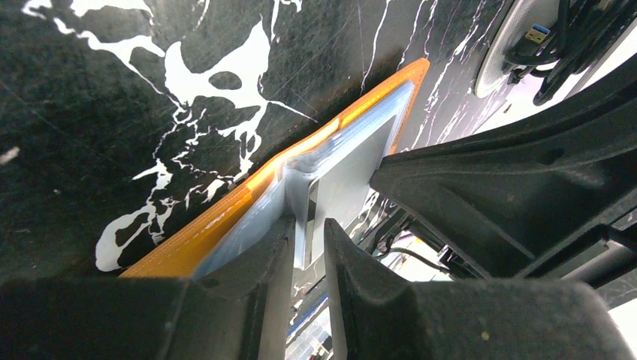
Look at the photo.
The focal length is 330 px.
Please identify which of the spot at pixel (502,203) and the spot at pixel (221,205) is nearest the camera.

In the depth comparison of the spot at pixel (502,203) and the spot at pixel (221,205), the closer one is the spot at pixel (221,205).

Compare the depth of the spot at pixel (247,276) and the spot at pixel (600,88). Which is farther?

Comparing how far the spot at pixel (247,276) and the spot at pixel (600,88) are from the camera, the farther is the spot at pixel (600,88).

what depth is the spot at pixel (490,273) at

From where the picture was taken, the spot at pixel (490,273) is about 14.8 centimetres away.

